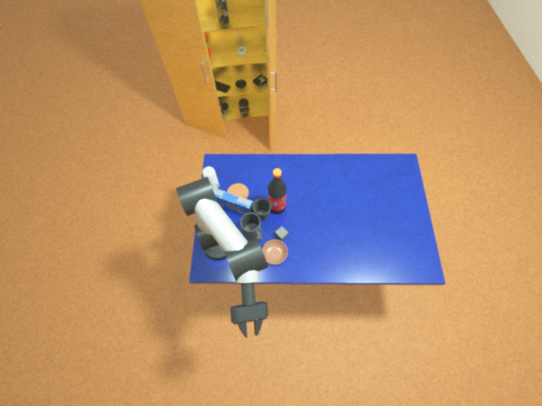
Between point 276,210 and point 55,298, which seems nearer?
point 276,210

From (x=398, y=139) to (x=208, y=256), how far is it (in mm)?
1764

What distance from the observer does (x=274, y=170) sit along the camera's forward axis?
1247mm

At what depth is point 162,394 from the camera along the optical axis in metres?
1.756

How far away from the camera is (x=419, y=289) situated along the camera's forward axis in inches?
77.78

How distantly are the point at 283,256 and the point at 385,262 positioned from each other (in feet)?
1.405

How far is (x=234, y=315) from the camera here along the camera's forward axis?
3.463 feet

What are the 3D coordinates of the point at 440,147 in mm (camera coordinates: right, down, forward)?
(1234, -403, 2426)

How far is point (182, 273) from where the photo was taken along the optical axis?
6.710 ft

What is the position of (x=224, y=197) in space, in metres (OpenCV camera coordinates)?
(-0.200, -0.022, 1.435)

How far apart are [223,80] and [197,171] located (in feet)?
2.270

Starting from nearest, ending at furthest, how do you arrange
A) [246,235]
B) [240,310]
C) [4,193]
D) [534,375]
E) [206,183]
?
[240,310] < [206,183] < [246,235] < [534,375] < [4,193]

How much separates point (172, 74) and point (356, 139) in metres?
1.358

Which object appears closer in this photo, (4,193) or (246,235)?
(246,235)

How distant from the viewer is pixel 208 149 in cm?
245.7

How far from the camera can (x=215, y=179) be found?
1485 millimetres

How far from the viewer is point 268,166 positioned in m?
1.613

